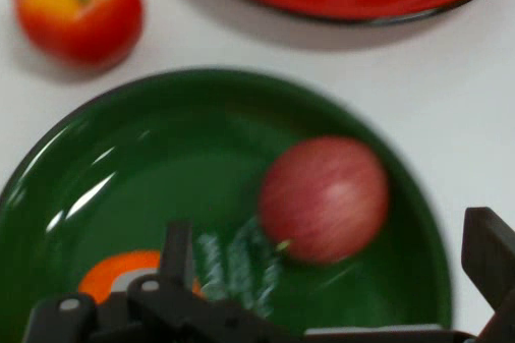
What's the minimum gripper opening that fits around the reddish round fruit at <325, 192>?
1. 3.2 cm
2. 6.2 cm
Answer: 2. 6.2 cm
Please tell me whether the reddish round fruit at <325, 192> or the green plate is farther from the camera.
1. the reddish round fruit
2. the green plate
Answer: 2. the green plate
